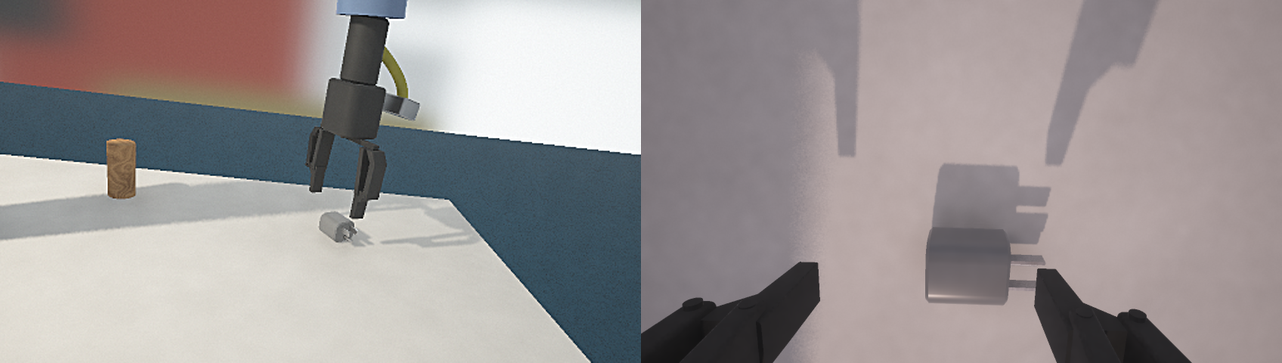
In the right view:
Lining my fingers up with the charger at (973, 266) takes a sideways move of 1.8 centimeters right.
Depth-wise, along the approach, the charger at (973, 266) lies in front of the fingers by 1.1 centimeters.
